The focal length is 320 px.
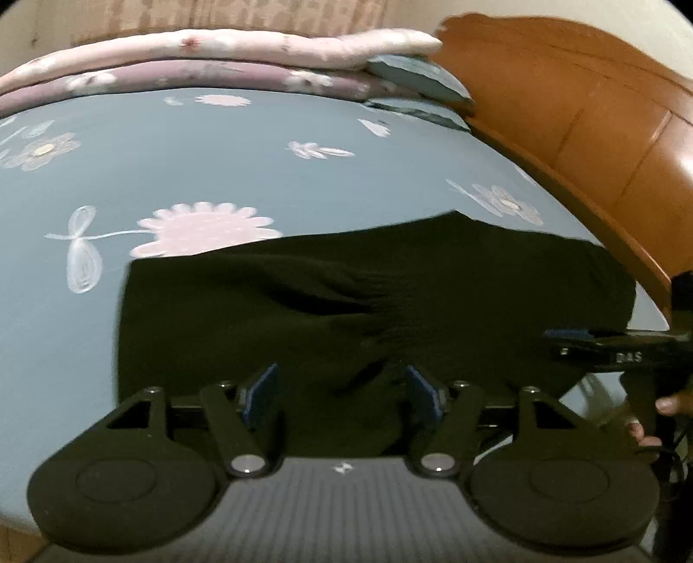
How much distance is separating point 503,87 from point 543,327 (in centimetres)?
110.4

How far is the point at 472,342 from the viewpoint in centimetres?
26.9

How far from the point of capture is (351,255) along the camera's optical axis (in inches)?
11.88

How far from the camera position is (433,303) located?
11.44 inches

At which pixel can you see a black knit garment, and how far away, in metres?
(368, 298), 0.257 metres

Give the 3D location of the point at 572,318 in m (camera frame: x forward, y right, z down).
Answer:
(0.334, 0.294, 0.033)

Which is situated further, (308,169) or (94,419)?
(308,169)

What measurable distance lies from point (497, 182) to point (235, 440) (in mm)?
808

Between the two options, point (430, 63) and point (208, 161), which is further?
point (430, 63)

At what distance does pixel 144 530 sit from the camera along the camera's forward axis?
36 millimetres

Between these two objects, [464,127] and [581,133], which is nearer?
[581,133]

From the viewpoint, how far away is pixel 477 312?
0.980ft

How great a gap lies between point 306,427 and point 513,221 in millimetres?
542

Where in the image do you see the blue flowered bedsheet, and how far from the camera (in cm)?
(173,164), 39.3 cm

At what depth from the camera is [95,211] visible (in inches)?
11.09

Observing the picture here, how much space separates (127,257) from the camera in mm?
251

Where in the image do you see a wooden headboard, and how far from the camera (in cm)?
(584, 108), 64.4 cm

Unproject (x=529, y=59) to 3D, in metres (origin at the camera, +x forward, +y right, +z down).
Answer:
(0.812, 0.704, -0.876)

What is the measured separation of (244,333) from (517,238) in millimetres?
391

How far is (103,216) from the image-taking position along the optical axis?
280mm
